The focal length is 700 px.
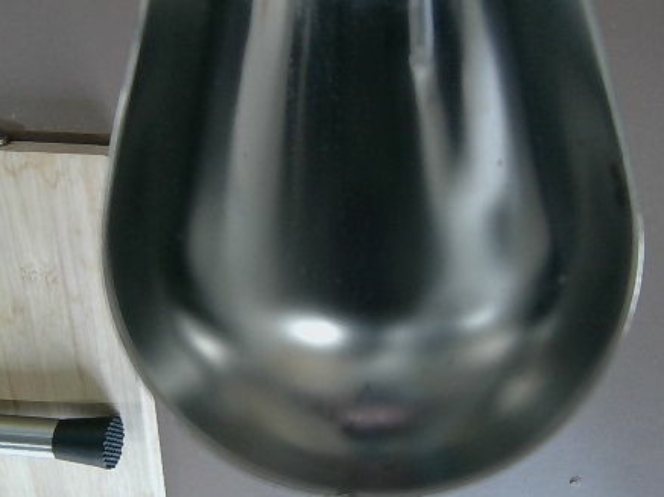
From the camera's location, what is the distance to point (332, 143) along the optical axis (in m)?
0.152

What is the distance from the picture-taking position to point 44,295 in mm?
396

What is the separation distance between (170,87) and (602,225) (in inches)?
4.05

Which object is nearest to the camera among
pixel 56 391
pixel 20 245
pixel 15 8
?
pixel 15 8

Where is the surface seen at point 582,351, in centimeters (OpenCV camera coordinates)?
(6.0, 2.5, 16.8)

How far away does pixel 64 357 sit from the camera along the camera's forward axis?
0.414 m

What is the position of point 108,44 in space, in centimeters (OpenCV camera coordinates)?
(-11.1, -10.1, 35.1)

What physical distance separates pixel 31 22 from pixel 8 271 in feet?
0.446

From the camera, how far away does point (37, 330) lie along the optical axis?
16.01 inches

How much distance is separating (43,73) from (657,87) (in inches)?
11.87

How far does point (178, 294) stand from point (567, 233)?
8.8cm

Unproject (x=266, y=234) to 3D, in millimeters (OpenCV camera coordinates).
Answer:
(-14, -3, 149)

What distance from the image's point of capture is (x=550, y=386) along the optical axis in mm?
164

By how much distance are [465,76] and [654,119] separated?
22.7 cm

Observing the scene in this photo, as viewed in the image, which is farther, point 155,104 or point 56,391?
point 56,391

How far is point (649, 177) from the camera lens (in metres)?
0.361

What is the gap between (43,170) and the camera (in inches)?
14.30

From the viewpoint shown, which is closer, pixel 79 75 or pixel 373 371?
pixel 373 371

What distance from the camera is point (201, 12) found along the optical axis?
14.7cm

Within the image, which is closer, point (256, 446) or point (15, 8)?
point (256, 446)

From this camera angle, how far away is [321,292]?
0.503 ft

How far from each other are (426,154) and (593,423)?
0.331 metres

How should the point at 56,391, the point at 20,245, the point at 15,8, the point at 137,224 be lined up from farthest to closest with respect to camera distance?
1. the point at 56,391
2. the point at 20,245
3. the point at 15,8
4. the point at 137,224
